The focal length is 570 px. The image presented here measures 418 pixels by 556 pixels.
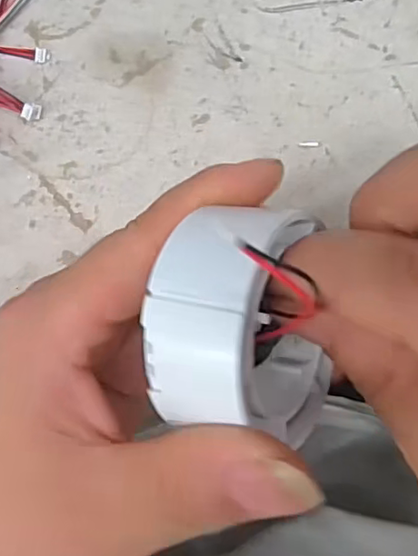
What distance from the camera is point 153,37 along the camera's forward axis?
0.743 feet

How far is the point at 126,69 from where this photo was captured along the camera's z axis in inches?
8.94

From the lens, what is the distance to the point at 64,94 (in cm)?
22.8

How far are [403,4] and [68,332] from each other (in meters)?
0.191

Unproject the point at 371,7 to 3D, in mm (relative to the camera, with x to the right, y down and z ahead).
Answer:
(64, -109, 226)

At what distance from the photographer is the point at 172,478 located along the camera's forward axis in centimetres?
11.7

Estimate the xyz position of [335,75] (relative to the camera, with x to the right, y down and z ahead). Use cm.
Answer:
(5.0, -8.2, 22.7)

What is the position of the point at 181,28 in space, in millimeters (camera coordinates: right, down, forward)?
(-12, -105, 226)

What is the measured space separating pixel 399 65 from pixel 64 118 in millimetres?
137

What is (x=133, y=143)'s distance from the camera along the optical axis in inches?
8.98

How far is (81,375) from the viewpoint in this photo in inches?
5.06

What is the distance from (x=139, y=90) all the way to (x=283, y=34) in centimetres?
6.3

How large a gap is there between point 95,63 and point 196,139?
5.4 cm

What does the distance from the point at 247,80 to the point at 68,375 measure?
15.1 cm

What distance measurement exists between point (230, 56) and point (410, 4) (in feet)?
0.239

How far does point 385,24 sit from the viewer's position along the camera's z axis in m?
0.226

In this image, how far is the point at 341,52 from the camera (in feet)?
0.745

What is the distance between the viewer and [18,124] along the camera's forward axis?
229 mm
